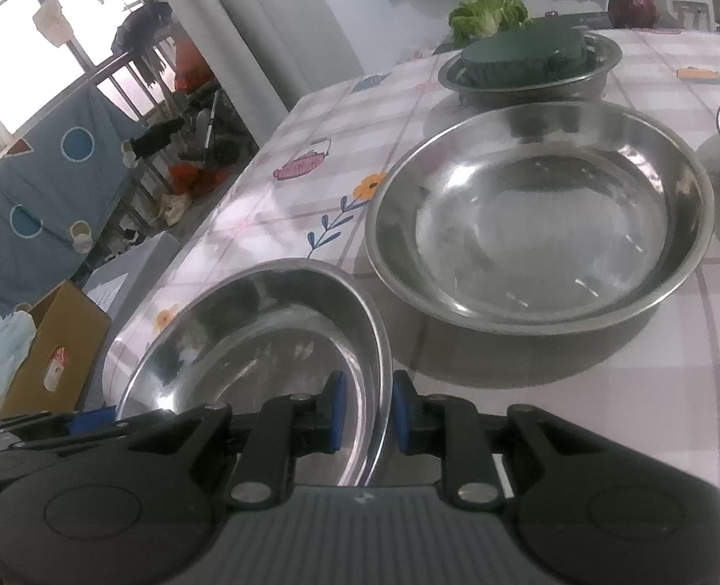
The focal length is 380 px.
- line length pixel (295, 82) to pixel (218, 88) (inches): 18.0
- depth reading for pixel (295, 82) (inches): 60.9
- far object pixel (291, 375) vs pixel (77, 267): pixel (77, 267)
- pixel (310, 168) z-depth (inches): 15.7
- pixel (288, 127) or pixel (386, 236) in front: pixel (386, 236)
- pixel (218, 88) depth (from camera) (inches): 65.9
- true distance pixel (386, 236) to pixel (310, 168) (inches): 8.7
